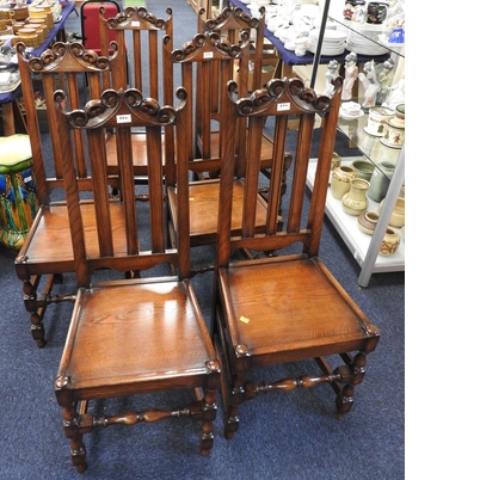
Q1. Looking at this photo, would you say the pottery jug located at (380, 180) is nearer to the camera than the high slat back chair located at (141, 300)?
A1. Nope.

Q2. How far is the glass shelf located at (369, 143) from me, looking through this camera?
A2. 2.20 m.

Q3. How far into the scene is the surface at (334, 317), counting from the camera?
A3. 1.56 m.

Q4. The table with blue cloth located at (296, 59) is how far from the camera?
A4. 2.66 m.

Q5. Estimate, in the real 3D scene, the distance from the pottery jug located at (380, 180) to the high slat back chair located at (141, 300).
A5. 1.25 m.

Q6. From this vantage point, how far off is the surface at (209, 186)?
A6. 2.06 m.

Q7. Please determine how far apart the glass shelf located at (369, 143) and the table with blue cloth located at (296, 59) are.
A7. 0.67 m.

